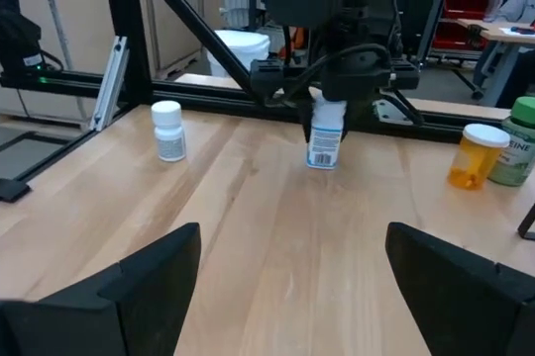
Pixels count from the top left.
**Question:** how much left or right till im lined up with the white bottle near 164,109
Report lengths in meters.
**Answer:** 0.123 meters to the left, approximately.

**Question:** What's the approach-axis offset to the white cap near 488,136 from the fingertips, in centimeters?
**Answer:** It's 24.2 centimeters.

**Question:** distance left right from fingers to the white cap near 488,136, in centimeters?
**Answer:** 23.1 centimeters to the right or so.

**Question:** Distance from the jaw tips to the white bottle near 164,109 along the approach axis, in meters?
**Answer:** About 0.274 meters, forward only.

